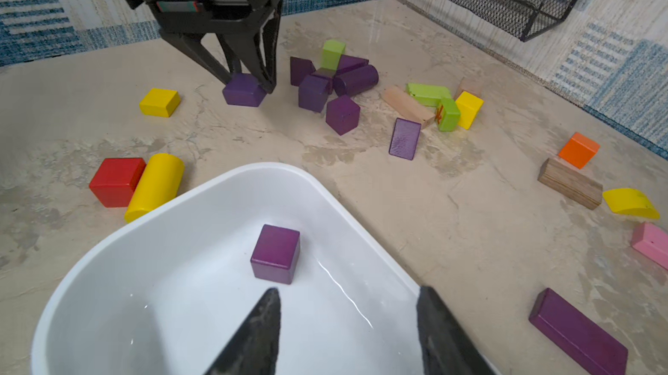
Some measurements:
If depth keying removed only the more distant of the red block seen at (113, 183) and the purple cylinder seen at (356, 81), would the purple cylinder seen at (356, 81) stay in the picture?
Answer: No
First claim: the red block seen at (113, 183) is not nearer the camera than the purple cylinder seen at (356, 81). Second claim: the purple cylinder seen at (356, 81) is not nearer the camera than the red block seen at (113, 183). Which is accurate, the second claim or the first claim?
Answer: The second claim
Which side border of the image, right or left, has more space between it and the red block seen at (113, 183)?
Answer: Right
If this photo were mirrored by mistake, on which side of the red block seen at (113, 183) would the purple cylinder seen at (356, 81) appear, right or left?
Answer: Left
